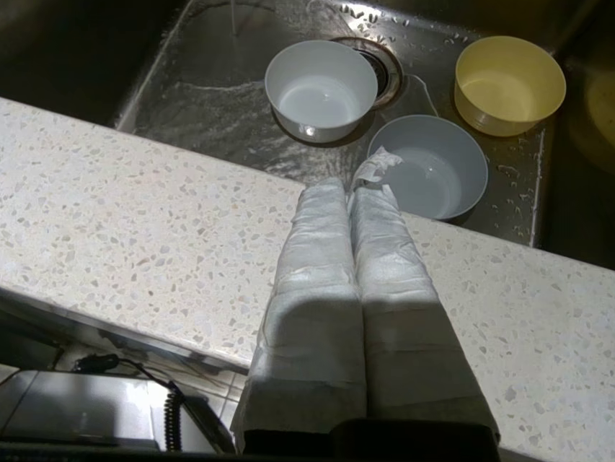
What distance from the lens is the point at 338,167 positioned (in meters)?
0.50

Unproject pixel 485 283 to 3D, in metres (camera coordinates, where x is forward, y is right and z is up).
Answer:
(0.230, 0.087, -0.026)

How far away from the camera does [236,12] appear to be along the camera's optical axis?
577 mm

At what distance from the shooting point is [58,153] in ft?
0.80

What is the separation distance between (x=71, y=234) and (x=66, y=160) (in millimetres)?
43

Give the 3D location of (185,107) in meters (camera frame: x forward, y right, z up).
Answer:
(0.521, -0.139, 0.140)

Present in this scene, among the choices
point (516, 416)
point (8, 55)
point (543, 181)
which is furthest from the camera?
point (543, 181)

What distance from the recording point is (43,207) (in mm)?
233

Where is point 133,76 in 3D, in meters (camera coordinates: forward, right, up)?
(0.520, -0.199, 0.175)

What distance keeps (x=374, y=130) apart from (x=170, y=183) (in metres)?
0.33

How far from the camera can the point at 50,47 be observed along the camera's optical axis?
39.6 cm

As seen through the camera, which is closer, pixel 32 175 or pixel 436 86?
pixel 32 175

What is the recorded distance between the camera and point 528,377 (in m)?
0.21

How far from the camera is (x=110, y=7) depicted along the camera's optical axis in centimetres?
45.4

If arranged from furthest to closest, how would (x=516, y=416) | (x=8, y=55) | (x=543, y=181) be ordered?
(x=543, y=181), (x=8, y=55), (x=516, y=416)

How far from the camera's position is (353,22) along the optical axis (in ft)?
1.91

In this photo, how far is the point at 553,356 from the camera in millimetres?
218

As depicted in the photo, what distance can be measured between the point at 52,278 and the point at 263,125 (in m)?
0.34

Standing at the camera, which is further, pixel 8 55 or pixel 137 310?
pixel 8 55

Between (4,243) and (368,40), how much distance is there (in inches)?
18.49

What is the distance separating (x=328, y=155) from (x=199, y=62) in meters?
0.20

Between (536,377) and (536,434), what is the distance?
24 millimetres

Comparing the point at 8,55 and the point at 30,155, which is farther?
the point at 8,55
